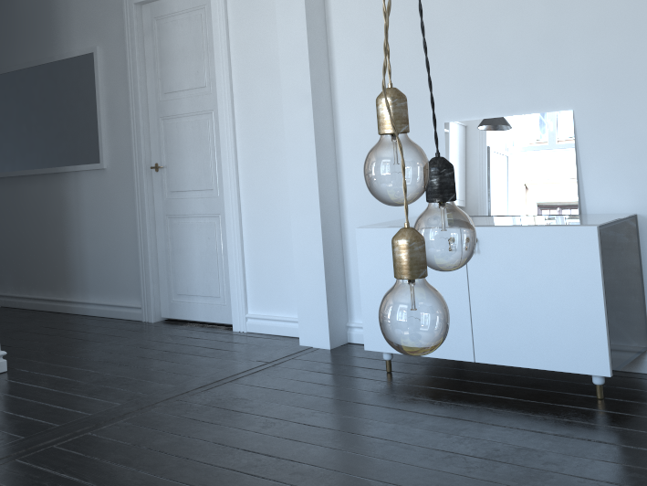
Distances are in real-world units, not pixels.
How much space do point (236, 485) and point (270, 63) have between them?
2.92 m

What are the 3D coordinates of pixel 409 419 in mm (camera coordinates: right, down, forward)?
(346, 710, 3454)

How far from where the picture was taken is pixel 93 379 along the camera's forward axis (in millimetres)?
4409

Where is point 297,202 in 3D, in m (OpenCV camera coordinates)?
(-0.16, -0.24, 4.78)

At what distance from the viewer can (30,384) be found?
4385 millimetres

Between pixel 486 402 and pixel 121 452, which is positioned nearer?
pixel 121 452

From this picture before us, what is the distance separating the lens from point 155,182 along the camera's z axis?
5.88 meters

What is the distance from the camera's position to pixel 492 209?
4.21 metres

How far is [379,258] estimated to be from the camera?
13.3ft

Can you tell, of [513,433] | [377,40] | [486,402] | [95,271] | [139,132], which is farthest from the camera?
[95,271]

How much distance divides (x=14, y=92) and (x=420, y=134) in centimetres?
402

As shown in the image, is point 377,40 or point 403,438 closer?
point 403,438

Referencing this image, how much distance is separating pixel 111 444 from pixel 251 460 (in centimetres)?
65

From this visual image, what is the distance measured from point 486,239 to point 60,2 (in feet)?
14.2

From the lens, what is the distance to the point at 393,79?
14.8ft

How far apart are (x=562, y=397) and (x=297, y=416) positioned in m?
1.13

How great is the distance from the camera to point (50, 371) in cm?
465

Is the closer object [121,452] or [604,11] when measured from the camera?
[121,452]

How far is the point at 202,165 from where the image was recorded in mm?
5574

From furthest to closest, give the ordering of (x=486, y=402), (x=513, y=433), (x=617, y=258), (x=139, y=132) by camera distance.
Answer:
(x=617, y=258)
(x=139, y=132)
(x=486, y=402)
(x=513, y=433)

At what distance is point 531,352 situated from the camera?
364 cm

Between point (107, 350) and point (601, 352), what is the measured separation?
300 cm

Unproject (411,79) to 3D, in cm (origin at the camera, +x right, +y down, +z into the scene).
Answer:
(49, -91, 444)
